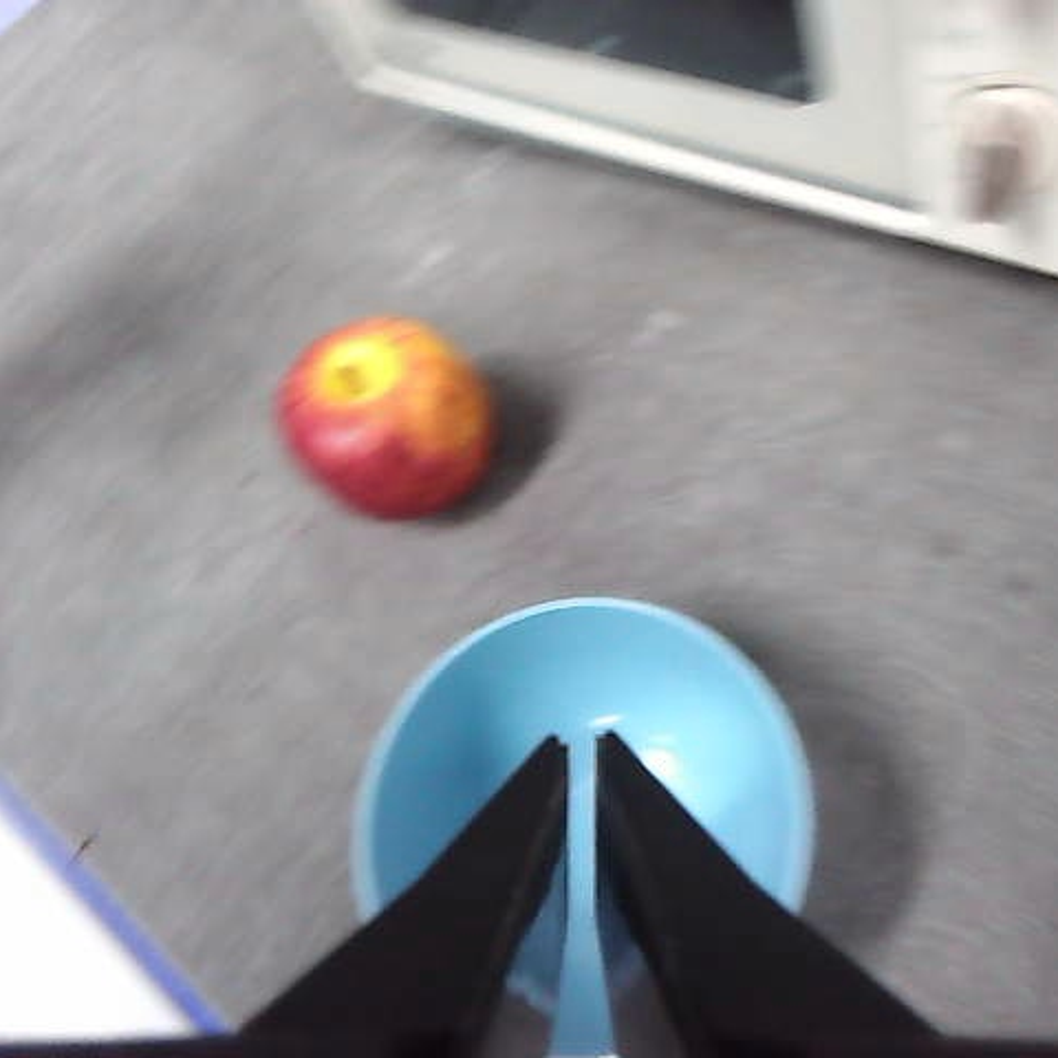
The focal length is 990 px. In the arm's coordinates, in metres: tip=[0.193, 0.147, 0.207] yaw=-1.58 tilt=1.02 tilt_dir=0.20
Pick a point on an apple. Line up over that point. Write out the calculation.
Apple: pixel (386, 417)
Going straight down, the gripper lands at: (794, 1013)
Gap right in the image ≈ -0.106 m
Gap up in the image ≈ 0.178 m
Image right, in the arm's axes = (cos(yaw), sin(yaw)) = (cos(-1.58), sin(-1.58)) = (-0.009, -1.000)
Image up, in the arm's axes = (-sin(yaw), cos(yaw)) = (1.000, -0.009)
Move = gap right × image right + gap up × image up = -0.106 × (-0.009, -1.000) + 0.178 × (1.000, -0.009) = (0.179, 0.104) m
New position = tip + move = (0.193, 0.147) + (0.179, 0.104) = (0.372, 0.251) m
Distance to move = √(0.179² + 0.104²) = 0.207 m
Lined up before the move (within 0.02 m)? 0.207 ≥ 0.02, so no
